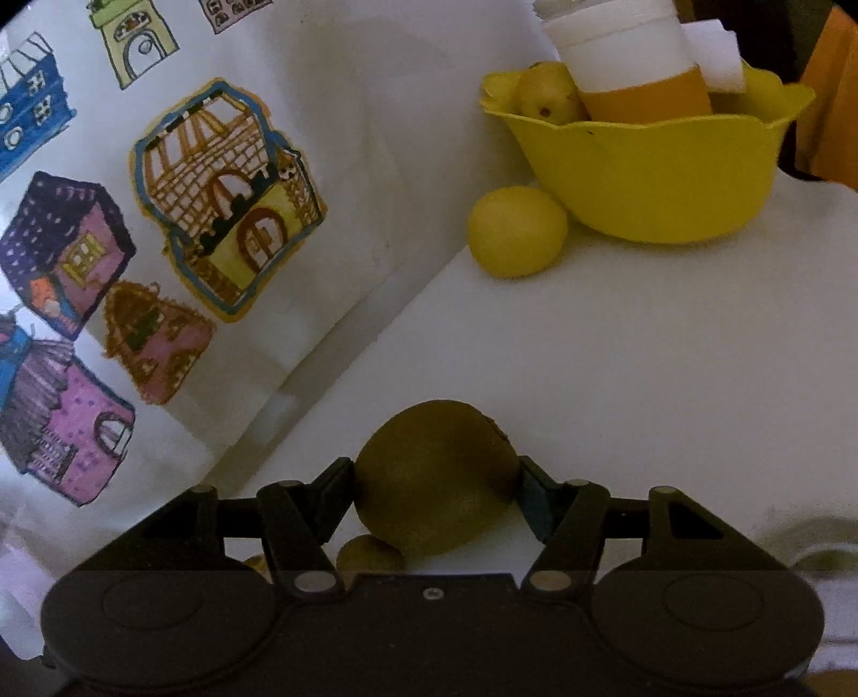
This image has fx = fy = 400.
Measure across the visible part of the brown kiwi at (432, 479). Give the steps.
Actual span ≈ 5.4 cm
Edge pixels: (370, 532), (497, 425)
Span in pixels = sqrt((497 - 370)^2 + (532 - 425)^2) = 166 px
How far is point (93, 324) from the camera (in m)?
0.130
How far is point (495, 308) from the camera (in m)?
0.236
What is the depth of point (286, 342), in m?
0.209
